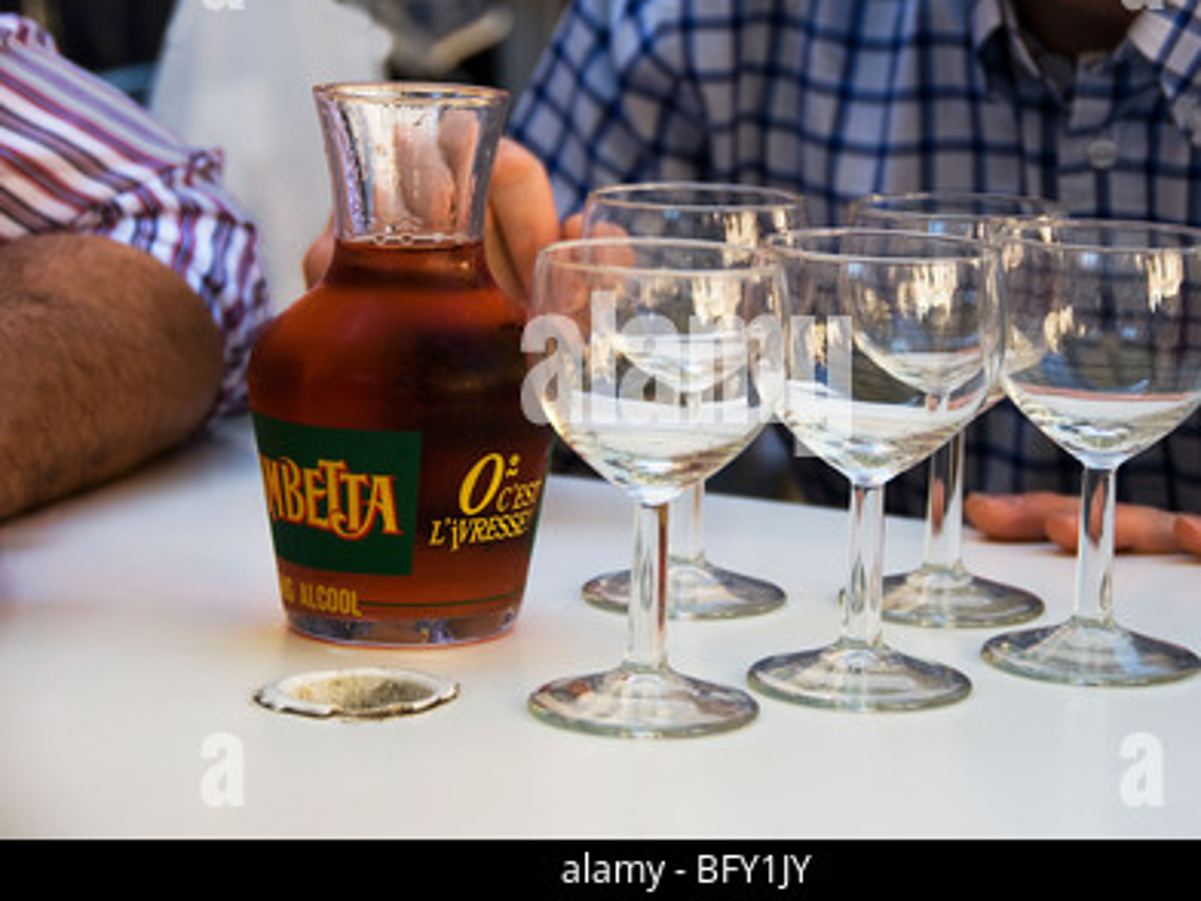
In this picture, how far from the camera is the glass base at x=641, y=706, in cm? 86.5
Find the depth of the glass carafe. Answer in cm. 90.2
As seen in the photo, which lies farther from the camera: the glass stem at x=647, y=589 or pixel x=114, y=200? pixel x=114, y=200
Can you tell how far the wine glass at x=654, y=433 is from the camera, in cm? 83.1
